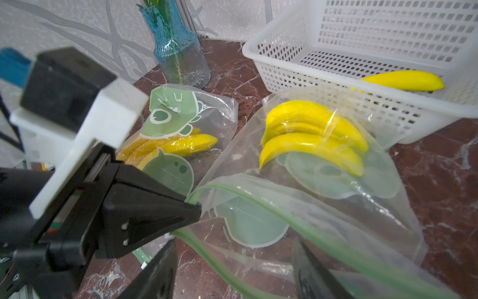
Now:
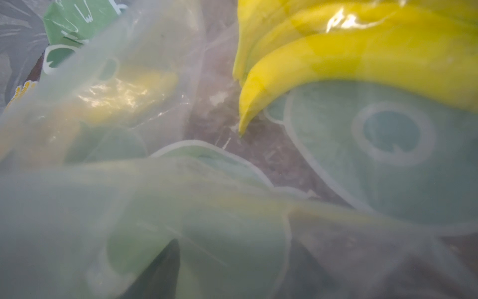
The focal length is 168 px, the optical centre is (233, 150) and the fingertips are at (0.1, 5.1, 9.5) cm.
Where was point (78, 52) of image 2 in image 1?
[169, 115]
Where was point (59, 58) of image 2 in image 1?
[159, 116]
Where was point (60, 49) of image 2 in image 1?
[160, 111]
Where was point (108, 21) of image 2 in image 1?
[189, 104]
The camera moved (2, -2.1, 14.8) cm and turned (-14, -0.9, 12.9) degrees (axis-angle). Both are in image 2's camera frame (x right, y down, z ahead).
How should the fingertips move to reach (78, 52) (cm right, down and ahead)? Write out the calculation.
In image 1: (169, 115)
Lens distortion: small
Corrected for the turn = (169, 115) rotated by (14, 0.9, -12.9) degrees = (156, 86)
Parallax in x = 156 − 78 = 78 px
Pixels from centre = 156 − 233 = -77 px
Depth = (focal length × move right − pixels from centre × move ahead) ÷ parallax = (168 × 2 − (-77) × 14.8) ÷ 78 = (336 − (-1139.6)) ÷ 78 = 1475.6 ÷ 78 = 18.9 cm
Right of the camera ≈ -17.5 cm
Down from the camera ≈ -10.3 cm
Offset = (right, down, depth) − fingertips = (-17.5, -10.3, 18.9) − (0.1, 5.1, 9.5) = (-17.6, -15.4, 9.4) cm
Between the fingers? no
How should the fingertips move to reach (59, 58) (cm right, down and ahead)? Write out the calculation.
In image 1: (159, 116)
Lens distortion: small
Corrected for the turn = (159, 116) rotated by (14, 0.9, -12.9) degrees = (146, 90)
Parallax in x = 146 − 59 = 87 px
Pixels from centre = 146 − 233 = -87 px
Depth = (focal length × move right − pixels from centre × move ahead) ÷ parallax = (168 × 2 − (-87) × 14.8) ÷ 87 = (336 − (-1287.6)) ÷ 87 = 1623.6 ÷ 87 = 18.7 cm
Right of the camera ≈ -19.5 cm
Down from the camera ≈ -9.5 cm
Offset = (right, down, depth) − fingertips = (-19.5, -9.5, 18.7) − (0.1, 5.1, 9.5) = (-19.6, -14.6, 9.2) cm
Between the fingers? no
